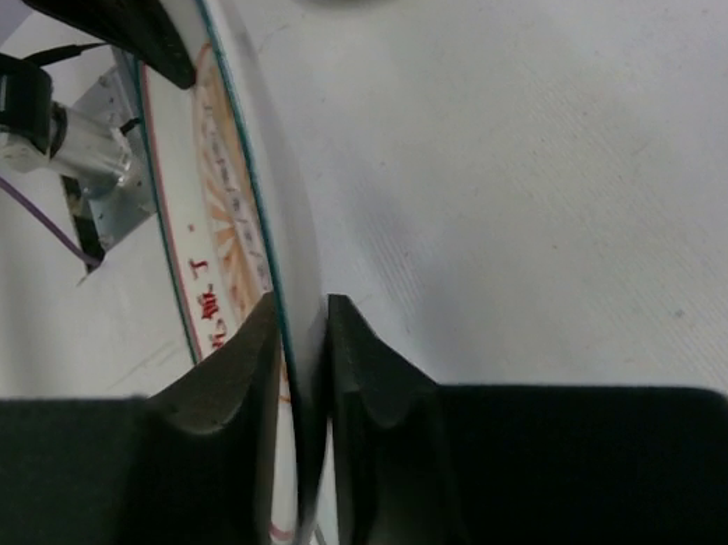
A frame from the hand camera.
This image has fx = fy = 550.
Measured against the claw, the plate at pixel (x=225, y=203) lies left.
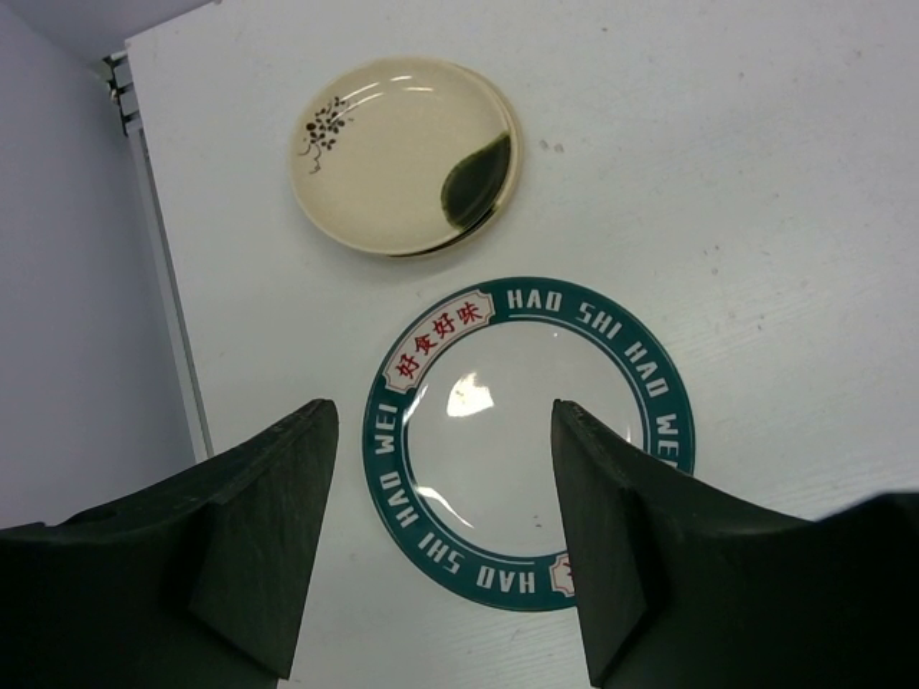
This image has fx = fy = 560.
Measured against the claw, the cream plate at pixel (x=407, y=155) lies left.
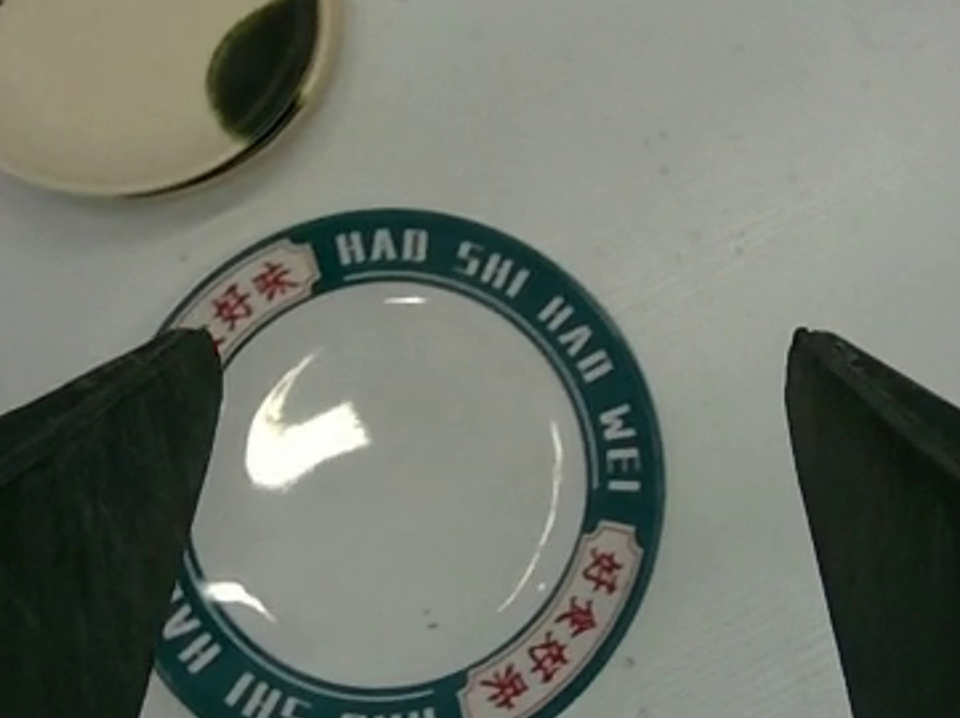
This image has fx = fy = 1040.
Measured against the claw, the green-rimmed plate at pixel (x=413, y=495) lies left.
